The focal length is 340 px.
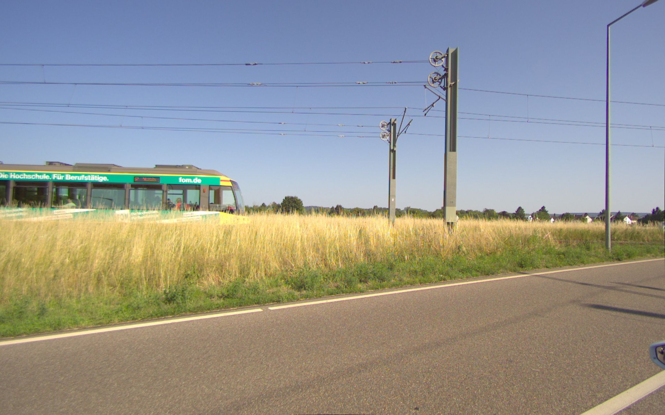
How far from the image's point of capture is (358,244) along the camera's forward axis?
8.96 metres

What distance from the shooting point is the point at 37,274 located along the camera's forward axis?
18.6 feet

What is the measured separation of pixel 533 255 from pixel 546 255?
3.73 feet

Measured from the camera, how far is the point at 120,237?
26.1 ft

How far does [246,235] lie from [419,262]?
4.29 meters

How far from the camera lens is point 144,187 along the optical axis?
1669cm

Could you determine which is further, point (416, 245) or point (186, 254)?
point (416, 245)

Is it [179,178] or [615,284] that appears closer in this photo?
[615,284]

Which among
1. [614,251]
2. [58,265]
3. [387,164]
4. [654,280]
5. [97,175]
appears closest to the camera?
[58,265]

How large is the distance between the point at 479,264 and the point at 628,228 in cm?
2117

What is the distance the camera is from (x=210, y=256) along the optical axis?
6.92m

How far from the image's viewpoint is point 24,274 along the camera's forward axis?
6.00 meters

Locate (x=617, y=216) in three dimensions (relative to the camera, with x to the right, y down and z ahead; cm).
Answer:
(2016, 46, 2437)

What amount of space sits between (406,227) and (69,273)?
860cm

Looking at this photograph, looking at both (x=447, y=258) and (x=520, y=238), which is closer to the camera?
(x=447, y=258)

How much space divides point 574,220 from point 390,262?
21.7 metres

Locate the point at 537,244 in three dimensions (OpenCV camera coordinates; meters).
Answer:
(6.80, 1.12, 11.47)

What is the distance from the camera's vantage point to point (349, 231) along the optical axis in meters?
10.6

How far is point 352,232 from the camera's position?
30.6 ft

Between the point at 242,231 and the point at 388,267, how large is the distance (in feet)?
12.5

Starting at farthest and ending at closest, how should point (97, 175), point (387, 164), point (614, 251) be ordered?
point (387, 164)
point (97, 175)
point (614, 251)

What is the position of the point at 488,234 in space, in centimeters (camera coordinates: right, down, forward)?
(501, 78, 1116)

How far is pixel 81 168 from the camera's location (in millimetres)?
16719
